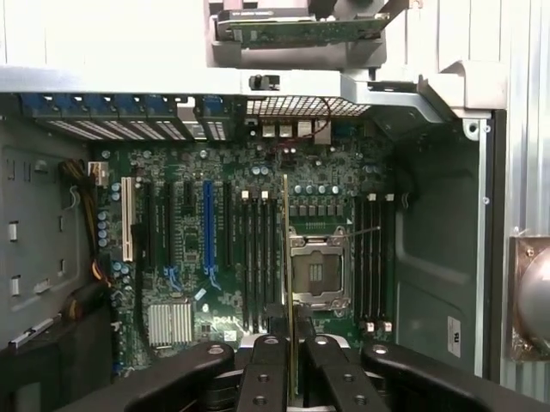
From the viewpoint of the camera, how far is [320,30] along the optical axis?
1.044 ft

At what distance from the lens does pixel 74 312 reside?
28.8 cm

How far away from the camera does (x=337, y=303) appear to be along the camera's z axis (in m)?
0.378

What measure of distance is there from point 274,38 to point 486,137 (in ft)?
0.696

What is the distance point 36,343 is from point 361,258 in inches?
12.08

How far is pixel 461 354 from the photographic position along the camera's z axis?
0.274 metres

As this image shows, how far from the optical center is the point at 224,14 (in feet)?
0.983

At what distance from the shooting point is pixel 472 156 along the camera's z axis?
0.811 feet

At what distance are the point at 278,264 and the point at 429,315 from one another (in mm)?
157

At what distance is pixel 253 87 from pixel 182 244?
20.5 cm

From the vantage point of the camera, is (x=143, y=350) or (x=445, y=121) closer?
(x=445, y=121)

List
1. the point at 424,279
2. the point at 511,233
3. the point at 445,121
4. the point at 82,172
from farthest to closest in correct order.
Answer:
the point at 511,233 → the point at 424,279 → the point at 82,172 → the point at 445,121

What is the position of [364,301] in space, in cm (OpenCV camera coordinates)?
(10.3, 10.4, 38.3)

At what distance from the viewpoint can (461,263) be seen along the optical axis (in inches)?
10.62

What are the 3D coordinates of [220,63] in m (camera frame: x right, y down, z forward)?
(-0.059, -0.162, 0.370)

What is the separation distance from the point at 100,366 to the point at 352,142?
341mm

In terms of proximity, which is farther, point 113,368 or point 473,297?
point 113,368

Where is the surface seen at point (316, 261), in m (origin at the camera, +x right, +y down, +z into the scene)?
(0.047, 0.057, 0.375)

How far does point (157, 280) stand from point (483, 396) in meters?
0.335

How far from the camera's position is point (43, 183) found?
26.9 centimetres

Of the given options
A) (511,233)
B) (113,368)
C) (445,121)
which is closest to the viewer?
(445,121)

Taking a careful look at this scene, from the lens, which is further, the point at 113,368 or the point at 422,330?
the point at 113,368

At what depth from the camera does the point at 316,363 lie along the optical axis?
94mm
